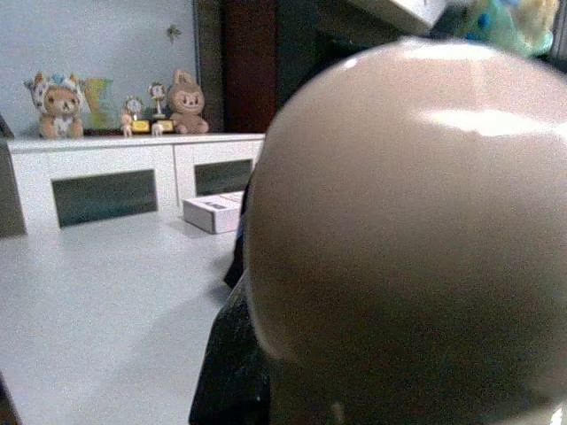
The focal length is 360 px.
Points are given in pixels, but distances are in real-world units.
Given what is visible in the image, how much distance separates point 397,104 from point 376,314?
0.036 m

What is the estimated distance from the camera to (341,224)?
0.204 feet

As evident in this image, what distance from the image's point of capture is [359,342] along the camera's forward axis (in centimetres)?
6.7

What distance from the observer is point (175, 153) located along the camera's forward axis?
92.9 centimetres

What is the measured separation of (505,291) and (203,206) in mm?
698

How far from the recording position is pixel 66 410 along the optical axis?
0.911 ft

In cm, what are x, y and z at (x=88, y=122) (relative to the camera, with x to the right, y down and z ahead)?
(-58.1, -26.4, 105.7)

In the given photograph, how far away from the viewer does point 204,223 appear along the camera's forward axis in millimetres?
723

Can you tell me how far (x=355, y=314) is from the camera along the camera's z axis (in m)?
0.065

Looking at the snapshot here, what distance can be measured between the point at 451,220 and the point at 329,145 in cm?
2.3

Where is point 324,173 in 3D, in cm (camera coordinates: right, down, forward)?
(0.7, -0.7, 6.2)

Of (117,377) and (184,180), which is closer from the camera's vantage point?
(117,377)

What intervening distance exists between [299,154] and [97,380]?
332mm

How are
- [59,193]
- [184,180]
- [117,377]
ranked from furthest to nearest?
[184,180] > [59,193] > [117,377]

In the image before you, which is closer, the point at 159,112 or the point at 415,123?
the point at 415,123

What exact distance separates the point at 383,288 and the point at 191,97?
4.312ft

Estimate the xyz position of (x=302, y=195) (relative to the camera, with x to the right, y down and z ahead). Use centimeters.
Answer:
(0.3, -0.3, 6.5)

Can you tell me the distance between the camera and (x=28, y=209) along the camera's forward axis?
70.2 cm

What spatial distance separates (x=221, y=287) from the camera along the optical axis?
18.71 inches

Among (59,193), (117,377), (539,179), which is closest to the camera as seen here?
(539,179)

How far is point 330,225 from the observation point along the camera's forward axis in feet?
0.208

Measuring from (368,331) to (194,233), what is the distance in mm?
668

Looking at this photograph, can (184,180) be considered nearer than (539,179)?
No
